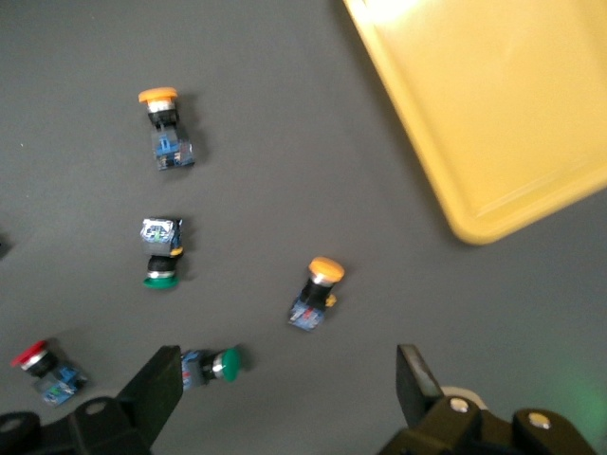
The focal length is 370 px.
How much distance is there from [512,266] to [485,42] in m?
0.250

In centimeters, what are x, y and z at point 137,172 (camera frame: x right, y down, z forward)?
(-19.3, -6.4, 41.9)

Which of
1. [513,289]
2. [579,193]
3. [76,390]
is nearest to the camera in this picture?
[579,193]

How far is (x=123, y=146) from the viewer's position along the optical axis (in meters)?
0.414

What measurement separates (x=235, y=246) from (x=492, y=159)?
0.306 meters

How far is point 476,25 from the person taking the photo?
37.7cm

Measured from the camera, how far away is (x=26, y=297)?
17.84 inches

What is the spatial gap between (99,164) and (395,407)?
18.37 inches

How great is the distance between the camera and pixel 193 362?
0.430m

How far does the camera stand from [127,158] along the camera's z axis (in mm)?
417

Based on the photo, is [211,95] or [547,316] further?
[547,316]

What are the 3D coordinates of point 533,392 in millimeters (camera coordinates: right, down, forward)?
(285, 206, 456)

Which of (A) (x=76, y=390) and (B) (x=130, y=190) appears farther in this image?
(A) (x=76, y=390)

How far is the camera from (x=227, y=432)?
481 mm

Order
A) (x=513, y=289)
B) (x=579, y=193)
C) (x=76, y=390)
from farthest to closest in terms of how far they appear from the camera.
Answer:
(x=76, y=390) > (x=513, y=289) > (x=579, y=193)

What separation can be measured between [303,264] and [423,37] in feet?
0.912

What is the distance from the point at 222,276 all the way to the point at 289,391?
17.2cm

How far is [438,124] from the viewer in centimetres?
39.7

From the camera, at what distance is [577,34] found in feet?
1.234

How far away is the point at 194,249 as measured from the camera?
17.09 inches

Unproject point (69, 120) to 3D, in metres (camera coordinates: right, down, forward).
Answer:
(-0.267, -0.122, 0.411)

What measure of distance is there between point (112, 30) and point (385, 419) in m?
0.560

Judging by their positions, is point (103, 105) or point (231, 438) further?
point (231, 438)
